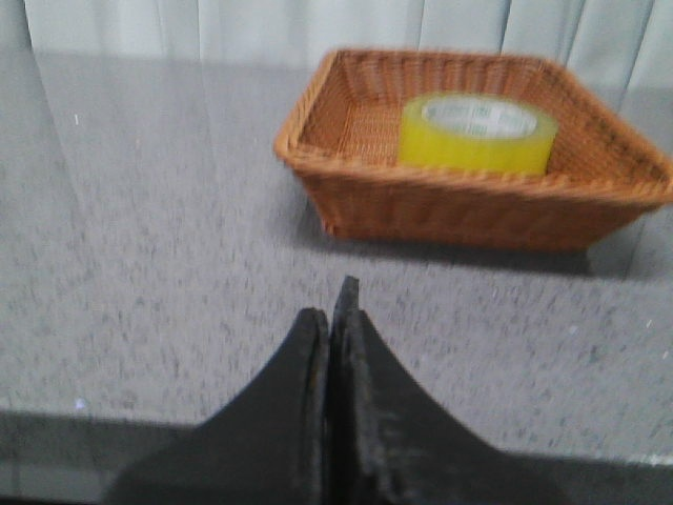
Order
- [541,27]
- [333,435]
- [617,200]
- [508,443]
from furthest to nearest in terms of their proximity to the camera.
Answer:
[541,27] → [617,200] → [508,443] → [333,435]

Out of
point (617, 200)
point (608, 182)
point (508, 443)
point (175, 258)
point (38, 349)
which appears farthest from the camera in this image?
point (608, 182)

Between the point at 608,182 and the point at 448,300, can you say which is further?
the point at 608,182

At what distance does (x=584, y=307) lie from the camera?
0.289 m

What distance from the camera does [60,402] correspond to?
0.220 m

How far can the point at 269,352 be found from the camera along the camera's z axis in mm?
249

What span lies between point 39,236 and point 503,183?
28.5cm

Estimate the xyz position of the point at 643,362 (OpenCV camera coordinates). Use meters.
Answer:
(0.150, 0.065, 0.254)

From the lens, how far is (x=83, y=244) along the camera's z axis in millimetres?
325

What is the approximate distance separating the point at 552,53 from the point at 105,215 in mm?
632

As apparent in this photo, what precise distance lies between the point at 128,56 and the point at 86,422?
26.62 inches

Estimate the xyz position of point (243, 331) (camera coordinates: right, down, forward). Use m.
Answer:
(-0.048, 0.052, 0.261)

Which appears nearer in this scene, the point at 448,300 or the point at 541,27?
the point at 448,300

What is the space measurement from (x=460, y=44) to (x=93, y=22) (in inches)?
20.54

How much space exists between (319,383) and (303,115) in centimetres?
29.0

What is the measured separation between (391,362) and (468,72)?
0.521m

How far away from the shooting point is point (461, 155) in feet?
1.116

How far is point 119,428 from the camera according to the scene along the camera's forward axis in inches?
8.45

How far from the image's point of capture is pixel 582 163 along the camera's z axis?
38.8cm

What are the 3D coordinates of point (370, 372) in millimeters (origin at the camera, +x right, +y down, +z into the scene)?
(6, 24, 87)

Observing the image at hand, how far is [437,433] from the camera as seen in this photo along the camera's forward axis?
0.228ft

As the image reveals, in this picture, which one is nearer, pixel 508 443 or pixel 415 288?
pixel 508 443

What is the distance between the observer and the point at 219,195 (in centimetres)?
39.0
